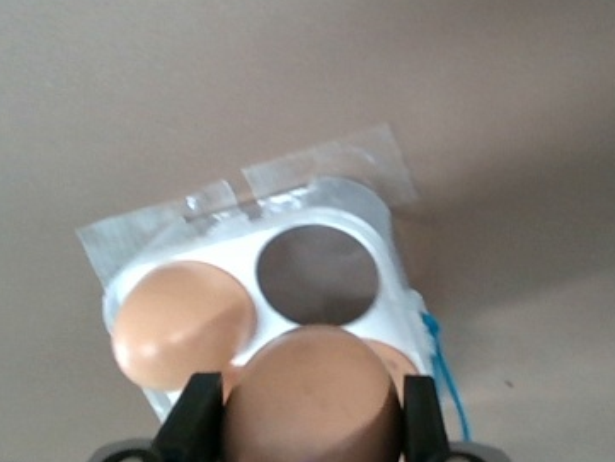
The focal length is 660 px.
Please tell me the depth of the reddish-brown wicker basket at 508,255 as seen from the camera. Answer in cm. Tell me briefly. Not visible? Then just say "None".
None

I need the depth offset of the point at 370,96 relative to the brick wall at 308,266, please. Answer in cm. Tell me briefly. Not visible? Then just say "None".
None

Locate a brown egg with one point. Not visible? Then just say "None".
310,427

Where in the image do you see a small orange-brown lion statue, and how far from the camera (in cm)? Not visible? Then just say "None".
None

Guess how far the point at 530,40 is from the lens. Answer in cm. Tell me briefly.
Roughly 20.4 cm.

